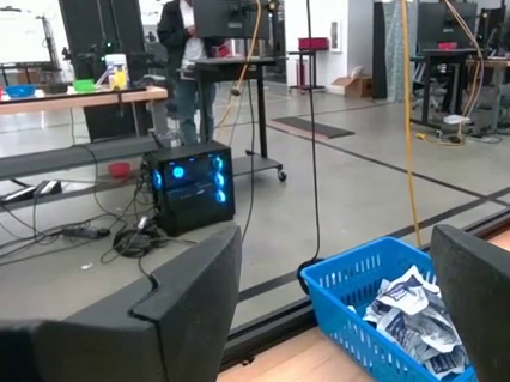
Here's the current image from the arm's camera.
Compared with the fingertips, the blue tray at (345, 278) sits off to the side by 1.3 inches right.
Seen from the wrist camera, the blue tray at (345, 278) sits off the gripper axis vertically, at 6.3 inches down.
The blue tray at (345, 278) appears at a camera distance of 14.0 inches.
